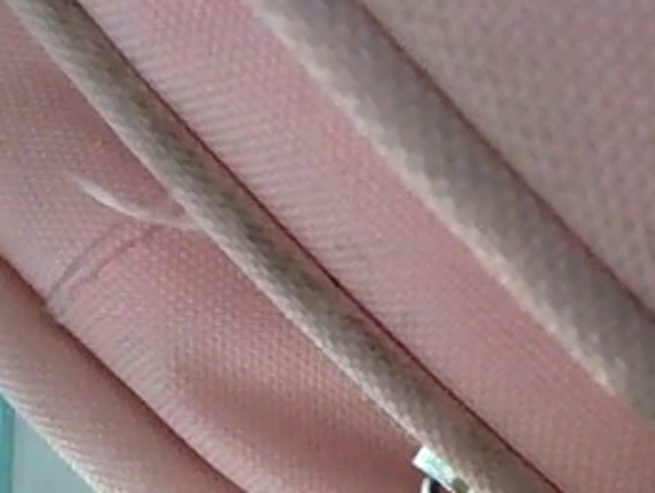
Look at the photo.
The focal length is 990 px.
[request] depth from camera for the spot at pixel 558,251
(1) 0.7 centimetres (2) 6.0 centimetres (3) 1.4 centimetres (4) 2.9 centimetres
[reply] 2
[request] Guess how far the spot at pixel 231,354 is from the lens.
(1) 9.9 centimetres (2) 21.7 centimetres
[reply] 1
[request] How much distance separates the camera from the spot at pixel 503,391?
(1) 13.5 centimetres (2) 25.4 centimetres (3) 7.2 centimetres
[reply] 3
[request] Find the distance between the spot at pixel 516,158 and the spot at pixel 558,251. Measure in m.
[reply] 0.006 metres
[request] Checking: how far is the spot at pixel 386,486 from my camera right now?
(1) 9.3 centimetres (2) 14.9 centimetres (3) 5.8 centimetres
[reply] 1
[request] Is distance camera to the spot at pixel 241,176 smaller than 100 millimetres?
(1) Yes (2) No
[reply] 1
